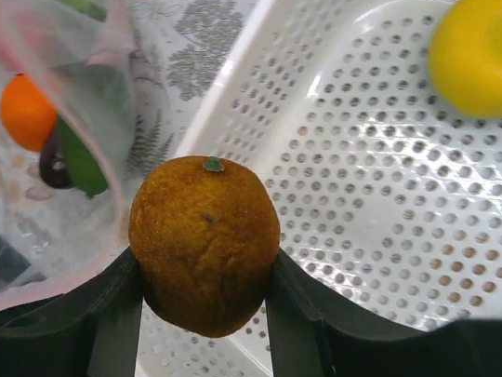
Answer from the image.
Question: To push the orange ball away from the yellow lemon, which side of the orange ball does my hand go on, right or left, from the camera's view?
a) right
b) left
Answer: a

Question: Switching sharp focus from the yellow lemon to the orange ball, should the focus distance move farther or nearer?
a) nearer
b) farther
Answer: b

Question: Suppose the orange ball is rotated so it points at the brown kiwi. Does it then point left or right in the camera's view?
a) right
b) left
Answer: a

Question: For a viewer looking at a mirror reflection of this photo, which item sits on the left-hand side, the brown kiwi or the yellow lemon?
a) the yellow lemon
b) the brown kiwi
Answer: a

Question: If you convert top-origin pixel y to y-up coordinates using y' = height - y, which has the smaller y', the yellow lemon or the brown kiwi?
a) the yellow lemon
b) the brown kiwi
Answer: b

